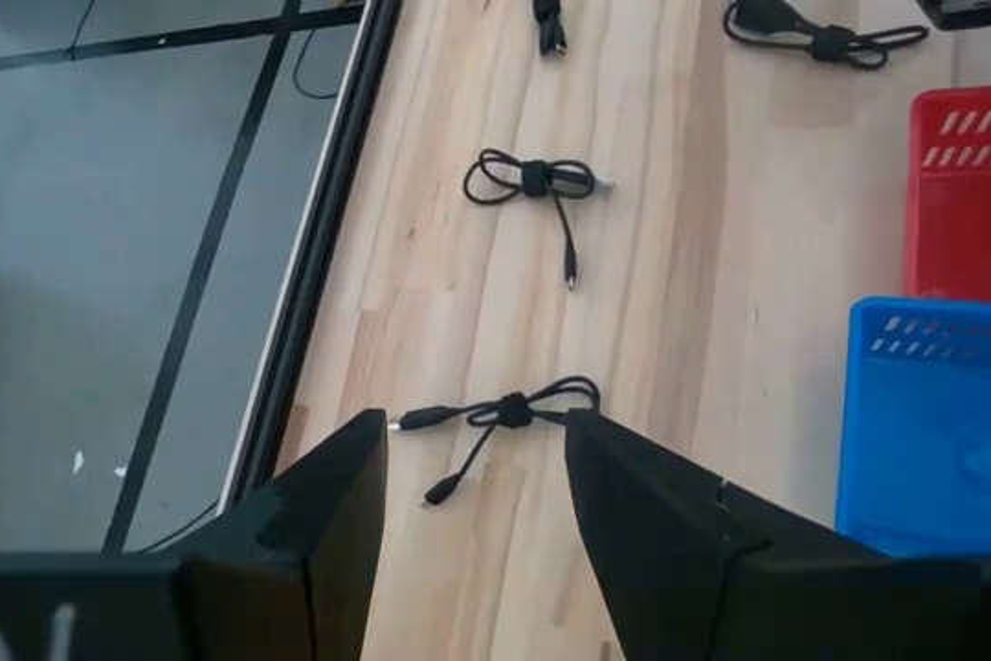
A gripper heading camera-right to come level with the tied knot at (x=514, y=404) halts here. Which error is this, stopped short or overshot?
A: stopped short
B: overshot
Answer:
A
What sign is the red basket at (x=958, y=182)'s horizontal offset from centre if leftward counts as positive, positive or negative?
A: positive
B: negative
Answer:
B
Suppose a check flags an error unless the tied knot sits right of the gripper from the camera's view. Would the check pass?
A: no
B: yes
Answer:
B
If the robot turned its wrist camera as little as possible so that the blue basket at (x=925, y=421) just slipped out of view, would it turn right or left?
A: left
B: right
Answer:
A
